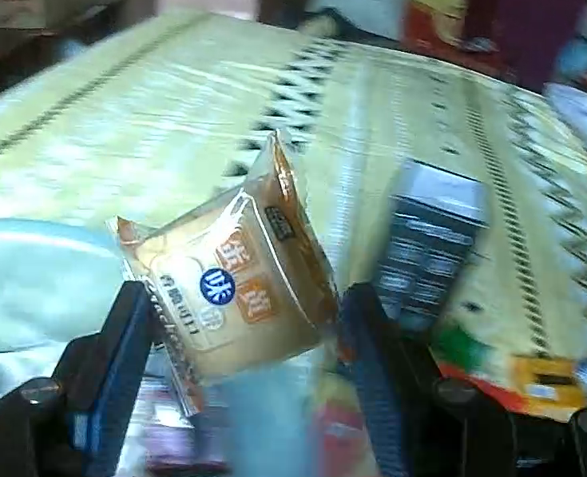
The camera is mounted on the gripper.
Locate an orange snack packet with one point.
<232, 295>

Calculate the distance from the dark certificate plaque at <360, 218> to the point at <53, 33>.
I can't tell, because I don't see any dark certificate plaque.

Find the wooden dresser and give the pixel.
No wooden dresser in view, so I can't say.

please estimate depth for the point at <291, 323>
It's roughly 11.1 cm from the lens.

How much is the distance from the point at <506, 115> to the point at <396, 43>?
That's roughly 81.2 cm.

